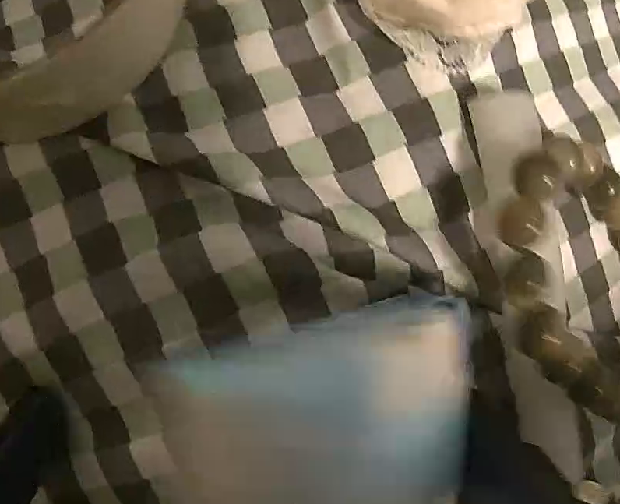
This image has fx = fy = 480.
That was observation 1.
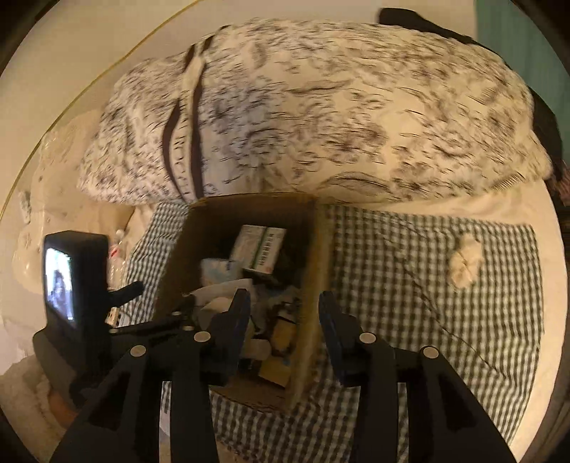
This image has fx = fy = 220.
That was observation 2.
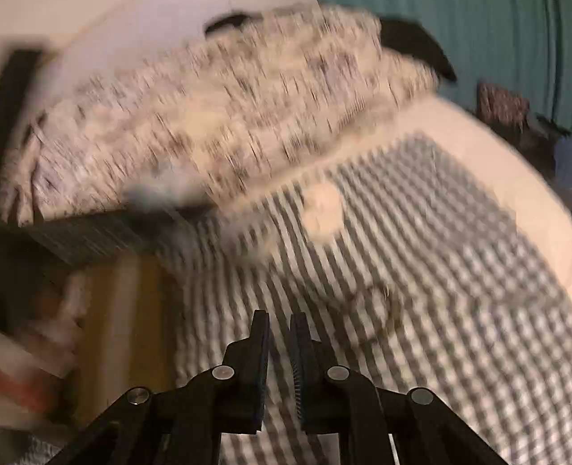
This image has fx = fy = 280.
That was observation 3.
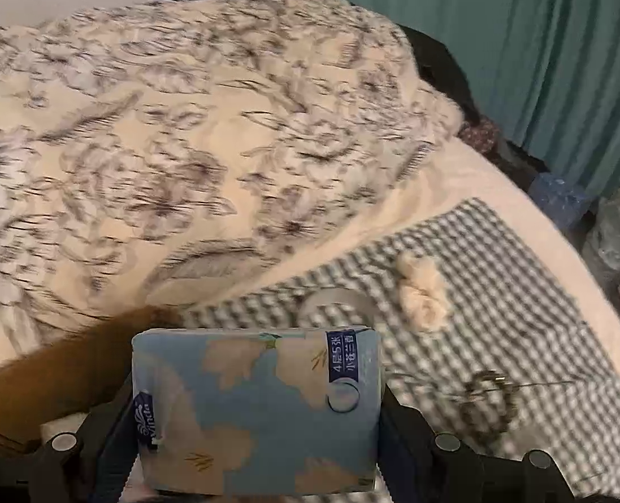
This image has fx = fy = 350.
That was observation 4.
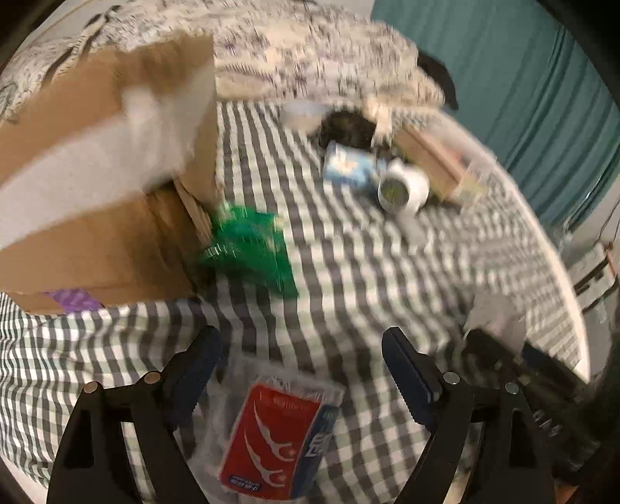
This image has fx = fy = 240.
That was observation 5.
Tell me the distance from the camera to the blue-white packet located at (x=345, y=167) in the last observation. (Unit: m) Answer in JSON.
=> {"estimate_m": 0.234}
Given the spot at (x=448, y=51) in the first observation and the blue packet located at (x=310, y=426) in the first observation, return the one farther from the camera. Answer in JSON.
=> {"estimate": "spot at (x=448, y=51) in the first observation"}
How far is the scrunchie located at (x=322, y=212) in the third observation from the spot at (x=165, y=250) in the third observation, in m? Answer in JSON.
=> {"estimate_m": 0.276}
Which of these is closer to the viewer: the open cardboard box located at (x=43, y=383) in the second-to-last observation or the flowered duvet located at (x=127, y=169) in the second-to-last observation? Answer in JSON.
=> {"estimate": "open cardboard box"}
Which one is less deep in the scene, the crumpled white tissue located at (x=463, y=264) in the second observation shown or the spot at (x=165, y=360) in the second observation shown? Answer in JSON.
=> {"estimate": "spot at (x=165, y=360) in the second observation shown"}
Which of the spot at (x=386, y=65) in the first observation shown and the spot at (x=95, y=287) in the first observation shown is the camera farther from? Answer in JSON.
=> {"estimate": "spot at (x=386, y=65) in the first observation shown"}
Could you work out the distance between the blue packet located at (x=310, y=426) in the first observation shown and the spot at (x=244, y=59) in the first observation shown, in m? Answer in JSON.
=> {"estimate_m": 0.087}
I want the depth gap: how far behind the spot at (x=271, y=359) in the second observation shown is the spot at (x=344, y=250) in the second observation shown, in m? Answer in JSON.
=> {"estimate_m": 0.078}
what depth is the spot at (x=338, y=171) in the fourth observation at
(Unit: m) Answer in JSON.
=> {"estimate_m": 0.396}
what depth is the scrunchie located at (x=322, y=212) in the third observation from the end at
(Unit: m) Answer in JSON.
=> {"estimate_m": 0.335}
